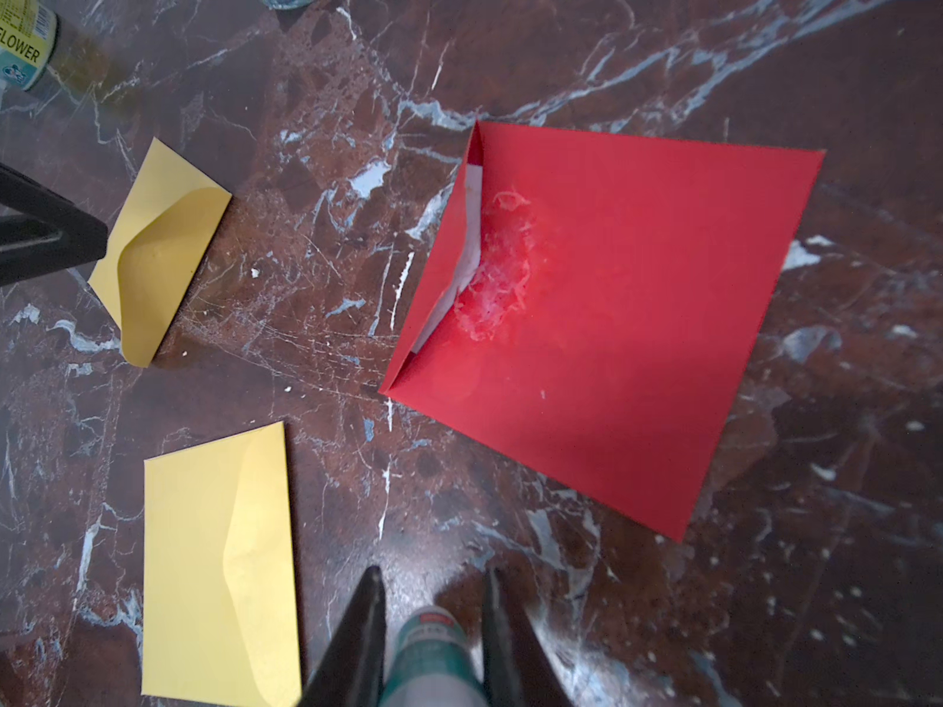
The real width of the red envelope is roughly 0.11 meters.
